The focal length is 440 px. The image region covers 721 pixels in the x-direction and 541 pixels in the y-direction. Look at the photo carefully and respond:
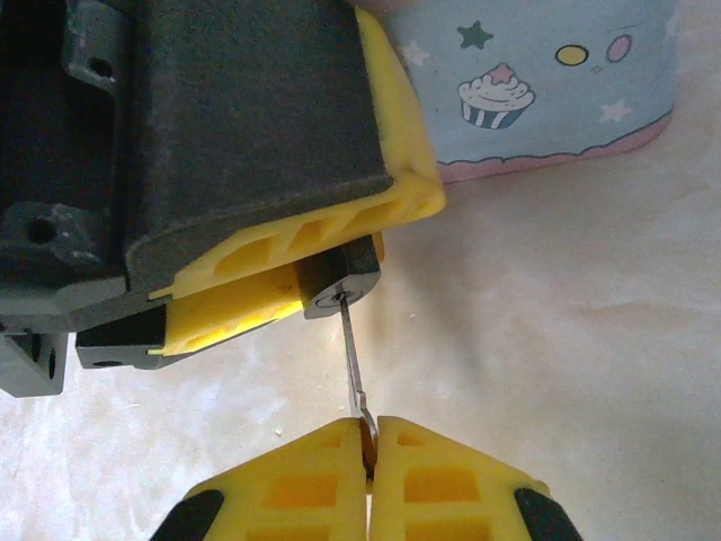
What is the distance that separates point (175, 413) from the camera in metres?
0.158

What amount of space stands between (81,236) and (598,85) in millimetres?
105

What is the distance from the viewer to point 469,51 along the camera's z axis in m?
0.092

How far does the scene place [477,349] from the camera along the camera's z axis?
0.362 feet

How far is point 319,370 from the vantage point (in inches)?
5.23

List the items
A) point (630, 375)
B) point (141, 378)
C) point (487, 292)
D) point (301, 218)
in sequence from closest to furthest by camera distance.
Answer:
point (301, 218) < point (630, 375) < point (487, 292) < point (141, 378)

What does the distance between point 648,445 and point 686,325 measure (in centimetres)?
2.6

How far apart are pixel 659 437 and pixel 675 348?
0.018 m

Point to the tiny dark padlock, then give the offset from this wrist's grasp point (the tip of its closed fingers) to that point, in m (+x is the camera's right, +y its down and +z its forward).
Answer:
(340,287), offset (-0.005, -0.033, 0.000)

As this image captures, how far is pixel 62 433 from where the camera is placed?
0.623ft

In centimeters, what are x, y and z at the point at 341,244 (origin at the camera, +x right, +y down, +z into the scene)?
(-0.4, -0.6, 8.7)

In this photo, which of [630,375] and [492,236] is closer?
[630,375]

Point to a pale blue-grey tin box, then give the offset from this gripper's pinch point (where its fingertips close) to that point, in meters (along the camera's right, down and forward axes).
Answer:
(541, 79), offset (0.040, -0.079, 0.004)

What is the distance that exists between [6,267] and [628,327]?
10.8 centimetres

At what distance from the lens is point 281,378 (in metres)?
0.139

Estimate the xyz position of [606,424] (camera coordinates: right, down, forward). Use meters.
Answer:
(0.050, 0.031, 0.090)

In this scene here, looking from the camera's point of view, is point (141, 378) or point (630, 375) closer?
point (630, 375)

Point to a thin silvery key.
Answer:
(352, 355)

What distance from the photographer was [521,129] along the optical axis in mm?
112

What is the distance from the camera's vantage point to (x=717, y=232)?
93mm
